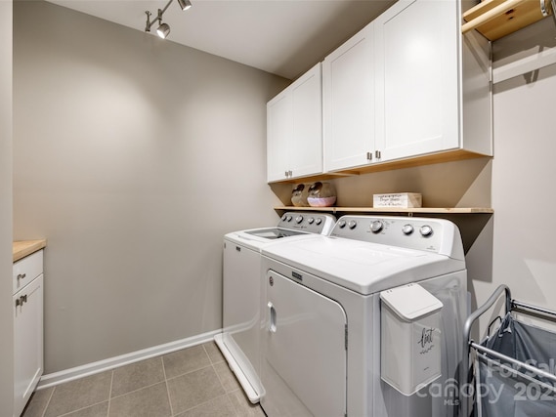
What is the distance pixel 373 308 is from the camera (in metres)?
0.86

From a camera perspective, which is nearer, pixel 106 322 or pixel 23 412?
pixel 23 412

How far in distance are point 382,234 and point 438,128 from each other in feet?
2.00

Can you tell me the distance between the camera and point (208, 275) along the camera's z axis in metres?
2.30

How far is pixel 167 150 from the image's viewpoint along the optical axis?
2.10 m

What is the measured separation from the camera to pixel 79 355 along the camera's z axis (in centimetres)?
180

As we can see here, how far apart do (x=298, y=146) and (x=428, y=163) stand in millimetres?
971

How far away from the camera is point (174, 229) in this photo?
2140 mm

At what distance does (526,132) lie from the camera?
1187 mm

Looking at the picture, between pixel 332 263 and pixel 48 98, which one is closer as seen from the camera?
pixel 332 263

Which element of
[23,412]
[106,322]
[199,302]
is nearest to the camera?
[23,412]

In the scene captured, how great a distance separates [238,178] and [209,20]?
1.25m

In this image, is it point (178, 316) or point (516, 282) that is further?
point (178, 316)

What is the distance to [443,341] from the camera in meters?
1.07

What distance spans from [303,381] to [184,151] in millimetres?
1881

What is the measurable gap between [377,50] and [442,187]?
886 millimetres

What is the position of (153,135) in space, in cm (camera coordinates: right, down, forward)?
(-101, -60, 205)

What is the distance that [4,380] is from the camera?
41.5 inches

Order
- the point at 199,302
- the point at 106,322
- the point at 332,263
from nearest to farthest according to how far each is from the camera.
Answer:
the point at 332,263
the point at 106,322
the point at 199,302

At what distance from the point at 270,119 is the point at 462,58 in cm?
167

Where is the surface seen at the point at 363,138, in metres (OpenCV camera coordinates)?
(0.53, -0.43, 1.57)

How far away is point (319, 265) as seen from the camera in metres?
1.07

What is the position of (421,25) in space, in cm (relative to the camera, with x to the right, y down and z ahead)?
(70, -89, 124)
